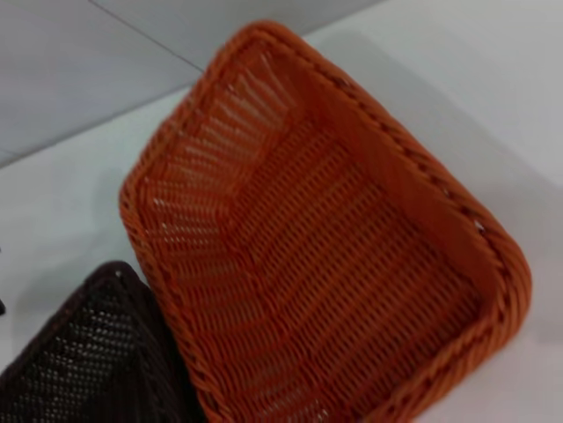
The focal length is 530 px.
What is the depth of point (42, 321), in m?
0.582
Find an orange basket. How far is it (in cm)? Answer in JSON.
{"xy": [325, 248], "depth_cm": 41.0}
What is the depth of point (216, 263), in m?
0.438
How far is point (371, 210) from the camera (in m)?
0.395
